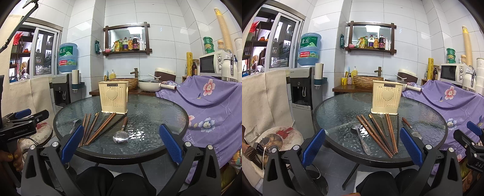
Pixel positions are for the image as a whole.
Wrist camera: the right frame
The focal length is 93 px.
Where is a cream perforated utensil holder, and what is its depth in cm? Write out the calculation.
Location: (386, 99)
Edges: (372, 96), (400, 98)
Size in the image = √((400 − 372)² + (98 − 96)²) = 28 px
Actual size ≈ 13.3 cm
Distance = focal length × actual size ÷ size in the image = 93 × 13.3 ÷ 28 = 44.2 cm
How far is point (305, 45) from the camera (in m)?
0.719
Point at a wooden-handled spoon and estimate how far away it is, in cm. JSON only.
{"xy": [406, 122], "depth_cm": 35.6}
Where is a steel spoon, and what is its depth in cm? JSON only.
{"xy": [359, 135], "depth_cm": 28.7}
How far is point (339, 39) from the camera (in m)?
0.976
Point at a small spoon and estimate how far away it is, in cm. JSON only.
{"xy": [382, 119], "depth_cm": 39.3}
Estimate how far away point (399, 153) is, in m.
0.211
